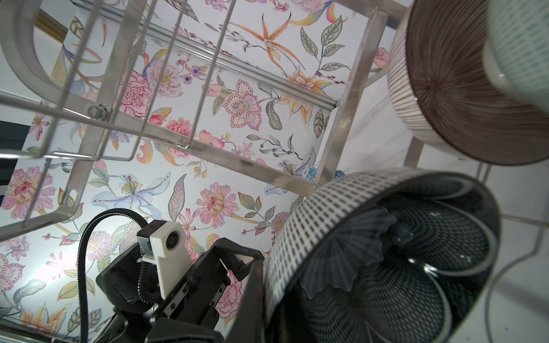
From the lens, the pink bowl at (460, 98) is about 5.4 inches away.
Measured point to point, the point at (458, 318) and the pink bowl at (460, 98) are 5.2 inches apart.
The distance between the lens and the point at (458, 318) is 3.8 inches.
